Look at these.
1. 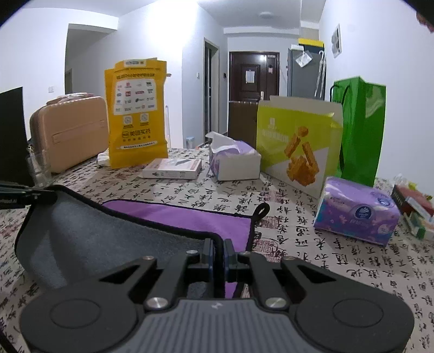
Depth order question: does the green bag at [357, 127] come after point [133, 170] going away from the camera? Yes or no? no
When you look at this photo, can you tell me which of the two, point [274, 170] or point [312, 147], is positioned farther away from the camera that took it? Point [274, 170] is deeper.
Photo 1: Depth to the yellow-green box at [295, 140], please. I'd say 15.3 inches.
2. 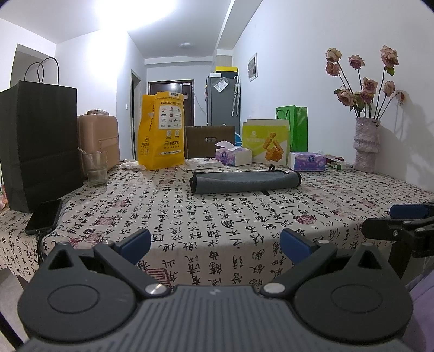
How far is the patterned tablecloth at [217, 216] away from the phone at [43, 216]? Roughly 14.7 inches in a straight line.
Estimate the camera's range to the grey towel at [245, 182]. Estimated at 19.9 inches.
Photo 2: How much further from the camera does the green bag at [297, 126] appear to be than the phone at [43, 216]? It's 21.4 inches farther away.
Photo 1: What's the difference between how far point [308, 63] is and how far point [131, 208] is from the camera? Roughly 74.7 inches farther from the camera.
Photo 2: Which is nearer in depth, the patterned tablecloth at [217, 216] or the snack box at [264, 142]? The patterned tablecloth is closest.
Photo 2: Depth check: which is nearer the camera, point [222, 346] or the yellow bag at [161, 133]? It looks like point [222, 346] is nearer.
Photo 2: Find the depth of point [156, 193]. Close to 20.0 inches.
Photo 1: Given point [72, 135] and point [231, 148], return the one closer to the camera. That would be point [231, 148].
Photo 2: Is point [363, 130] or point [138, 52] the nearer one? Going with point [363, 130].
